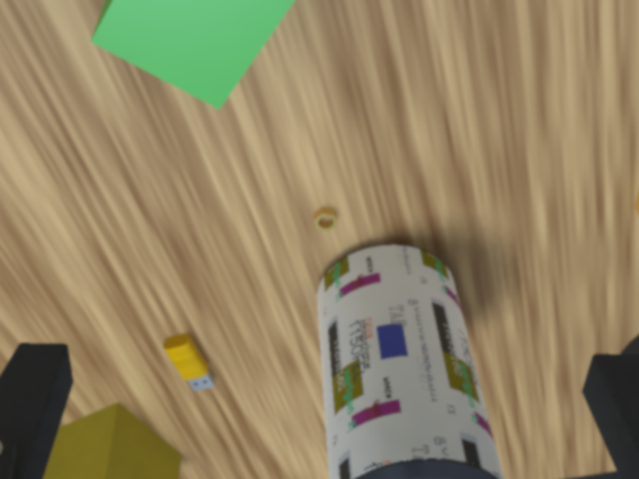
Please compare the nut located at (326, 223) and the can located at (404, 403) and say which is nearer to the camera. can
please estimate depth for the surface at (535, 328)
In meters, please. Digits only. 0.421
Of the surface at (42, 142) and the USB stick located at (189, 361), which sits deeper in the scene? USB stick located at (189, 361)
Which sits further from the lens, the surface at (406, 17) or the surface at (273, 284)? surface at (273, 284)
